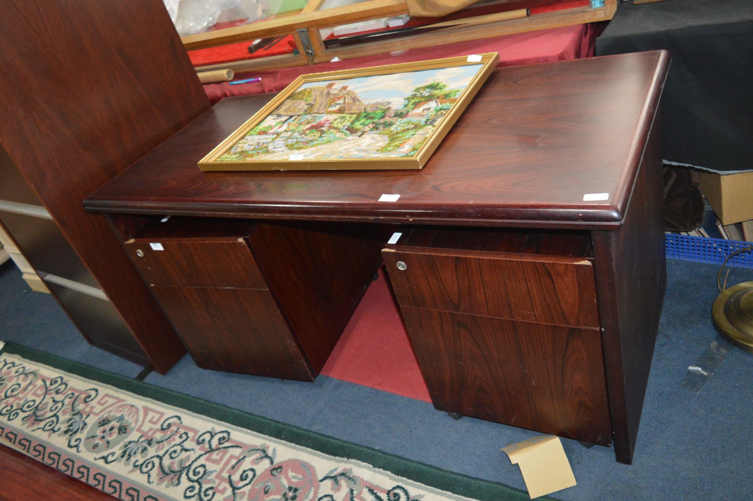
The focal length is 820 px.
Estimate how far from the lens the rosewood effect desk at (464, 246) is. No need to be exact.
That's 193 centimeters.

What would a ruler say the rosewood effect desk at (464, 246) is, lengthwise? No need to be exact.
I make the rosewood effect desk at (464, 246) about 142 centimeters.

